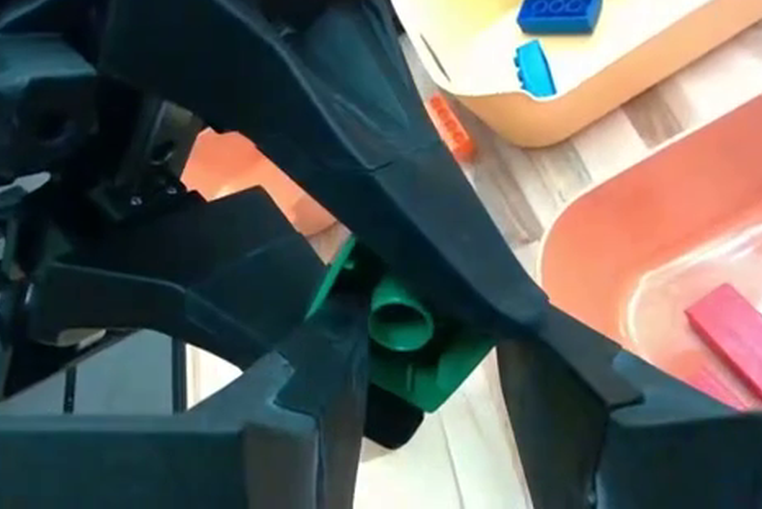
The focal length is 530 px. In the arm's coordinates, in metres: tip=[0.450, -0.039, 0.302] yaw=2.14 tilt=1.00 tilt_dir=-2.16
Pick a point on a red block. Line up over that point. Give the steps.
Red block: at (733, 328)
Going straight down, the gripper lands at: (423, 309)
Offset right in the picture: about 0.068 m
Offset up in the picture: about 0.058 m (measured in the arm's xy plane; from this camera angle, the point appears below the landing spot)
Picture right, in the arm's axes = (cos(yaw), sin(yaw)) = (cos(2.14), sin(2.14)) = (-0.539, 0.842)
Picture up, in the arm's axes = (-sin(yaw), cos(yaw)) = (-0.842, -0.539)
Move = offset right * picture right + offset up * picture up = 0.068 * (-0.539, 0.842) + 0.058 * (-0.842, -0.539) = (-0.085, 0.026) m
New position = tip + move = (0.450, -0.039) + (-0.085, 0.026) = (0.365, -0.013) m
Length of the move = sqrt((-0.085)^2 + 0.026^2) = 0.089 m
Already lined up (within 0.02 m)? 0.089 >= 0.02, so no
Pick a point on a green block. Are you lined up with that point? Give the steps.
Green block: at (427, 352)
Going straight down, the gripper lands at: (423, 309)
Offset right in the picture: about -0.001 m
Offset up in the picture: about -0.008 m
Picture right, in the arm's axes = (cos(yaw), sin(yaw)) = (cos(2.14), sin(2.14)) = (-0.539, 0.842)
Picture up, in the arm's axes = (-sin(yaw), cos(yaw)) = (-0.842, -0.539)
Move = offset right * picture right + offset up * picture up = -0.001 * (-0.539, 0.842) + (-0.008) * (-0.842, -0.539) = (0.007, 0.003) m
New position = tip + move = (0.450, -0.039) + (0.007, 0.003) = (0.457, -0.036) m
Length of the move = sqrt(0.007^2 + 0.003^2) = 0.008 m
Lined up (within 0.02 m)? 0.008 < 0.02, so yes
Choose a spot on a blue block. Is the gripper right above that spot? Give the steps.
Blue block: at (558, 10)
Going straight down, the gripper lands at: (423, 309)
Offset right in the picture: about 0.021 m
Offset up in the picture: about 0.338 m
Picture right, in the arm's axes = (cos(yaw), sin(yaw)) = (cos(2.14), sin(2.14)) = (-0.539, 0.842)
Picture up, in the arm's axes = (-sin(yaw), cos(yaw)) = (-0.842, -0.539)
Move = offset right * picture right + offset up * picture up = 0.021 * (-0.539, 0.842) + 0.338 * (-0.842, -0.539) = (-0.296, -0.165) m
New position = tip + move = (0.450, -0.039) + (-0.296, -0.165) = (0.154, -0.204) m
Length of the move = sqrt((-0.296)^2 + (-0.165)^2) = 0.339 m
Lined up (within 0.02 m)? 0.339 >= 0.02, so no
